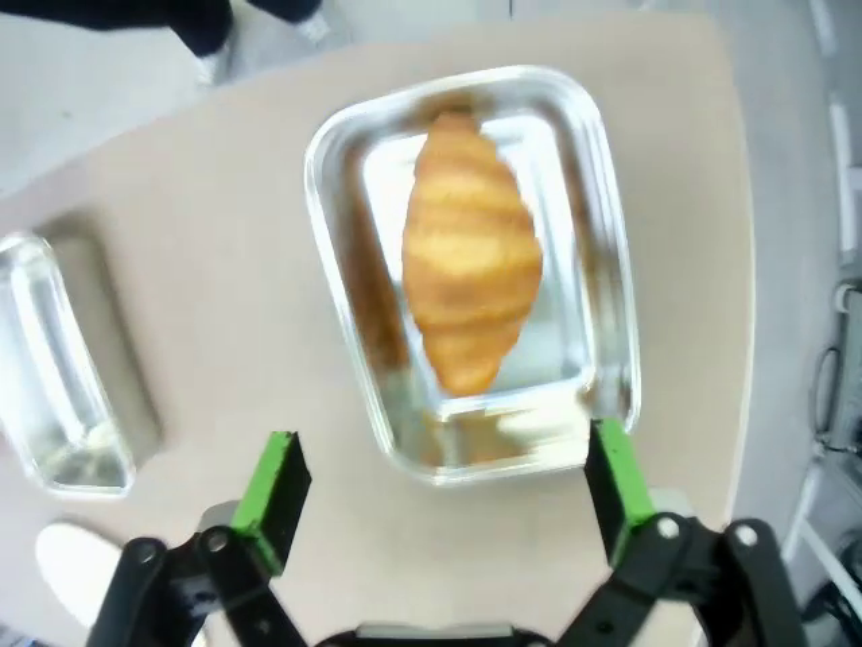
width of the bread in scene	64 millimetres
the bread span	139 millimetres
